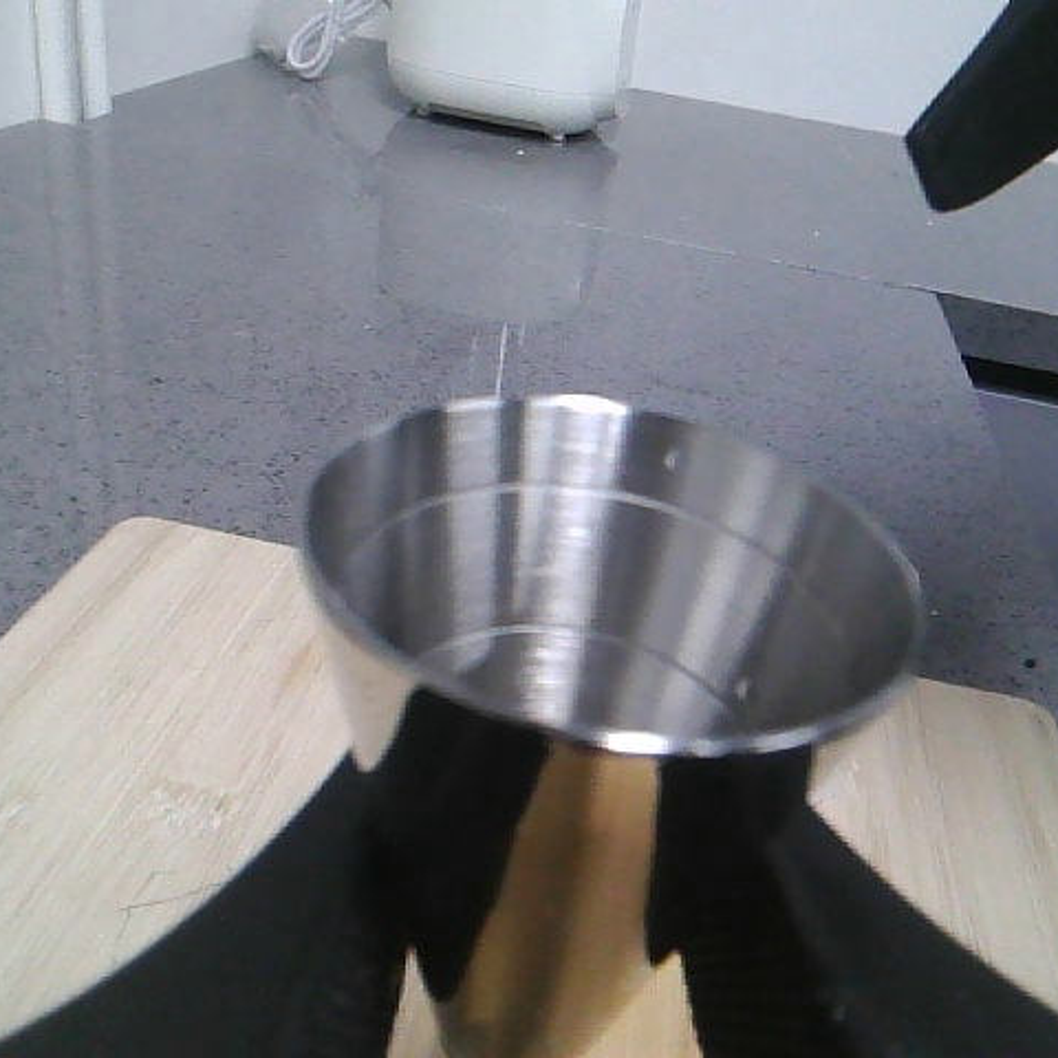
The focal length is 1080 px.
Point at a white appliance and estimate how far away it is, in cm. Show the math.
Position in the image: (527, 65)
Opposite edges: (391, 69), (629, 69)
Apparent size = 629 − 391 = 238 px
True size ≈ 20.5 cm
Depth = focal length × true size ÷ apparent size = 1080 × 20.5 ÷ 238 = 93.0 cm
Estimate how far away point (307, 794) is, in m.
0.09
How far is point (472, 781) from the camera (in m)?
0.07
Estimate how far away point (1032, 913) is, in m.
0.24
